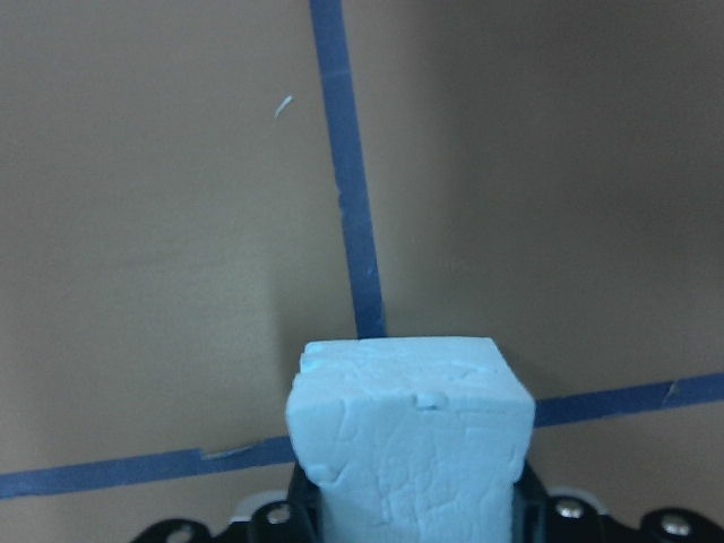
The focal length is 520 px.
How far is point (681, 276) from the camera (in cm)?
18.0
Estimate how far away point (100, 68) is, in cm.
16.8
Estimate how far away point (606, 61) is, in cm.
17.1
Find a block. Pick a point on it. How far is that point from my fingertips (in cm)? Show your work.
Where the fingertips would meet: at (405, 461), depth ≈ 16.0 cm
Block: at (411, 429), depth ≈ 12.6 cm
Ahead = object depth - fingertip depth = 12.6 - 16.0 = -3.4 cm
Right of the fingertips ≈ -0.1 cm
Down from the fingertips ≈ -2.0 cm
Straight-line distance = sqrt(ahead^2 + right^2 + down^2) = sqrt((-3.4)^2 + (-0.1)^2 + (-2.0)^2) = 3.9 cm
